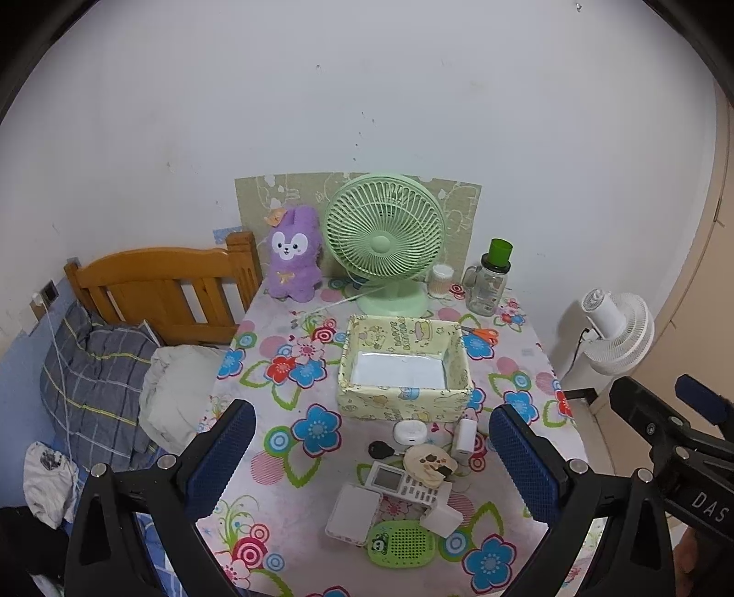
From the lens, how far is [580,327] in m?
0.884

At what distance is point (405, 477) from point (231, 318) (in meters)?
0.733

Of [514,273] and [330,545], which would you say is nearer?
[330,545]

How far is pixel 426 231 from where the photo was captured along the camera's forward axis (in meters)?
0.443

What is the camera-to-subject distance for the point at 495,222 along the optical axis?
649 millimetres

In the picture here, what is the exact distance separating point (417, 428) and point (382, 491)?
116mm

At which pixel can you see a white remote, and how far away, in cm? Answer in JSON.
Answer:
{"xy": [404, 486], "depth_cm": 35.1}

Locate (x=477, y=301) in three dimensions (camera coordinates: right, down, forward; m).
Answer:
(0.259, -0.049, 0.649)

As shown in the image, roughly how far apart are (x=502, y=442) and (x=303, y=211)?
0.635m

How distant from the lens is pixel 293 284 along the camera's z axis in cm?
64.4

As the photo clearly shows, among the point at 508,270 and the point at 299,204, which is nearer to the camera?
the point at 508,270

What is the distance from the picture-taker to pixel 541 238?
2.189 ft

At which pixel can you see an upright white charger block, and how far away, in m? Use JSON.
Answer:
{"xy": [464, 435], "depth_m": 0.386}

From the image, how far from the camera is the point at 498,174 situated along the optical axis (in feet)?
1.851

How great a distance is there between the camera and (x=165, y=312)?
2.643ft

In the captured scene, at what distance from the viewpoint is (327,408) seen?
46.5 cm

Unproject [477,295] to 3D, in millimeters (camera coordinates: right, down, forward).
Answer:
(256, -60, 639)

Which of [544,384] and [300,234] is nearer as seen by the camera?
[544,384]

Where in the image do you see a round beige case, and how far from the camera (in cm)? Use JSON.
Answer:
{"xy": [430, 462], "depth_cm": 37.7}

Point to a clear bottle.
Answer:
(489, 285)

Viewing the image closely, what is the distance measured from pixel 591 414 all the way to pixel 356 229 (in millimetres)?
1645

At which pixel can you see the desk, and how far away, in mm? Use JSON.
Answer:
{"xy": [519, 368], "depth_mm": 540}

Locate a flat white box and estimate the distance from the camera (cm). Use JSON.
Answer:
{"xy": [353, 513], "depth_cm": 30.9}
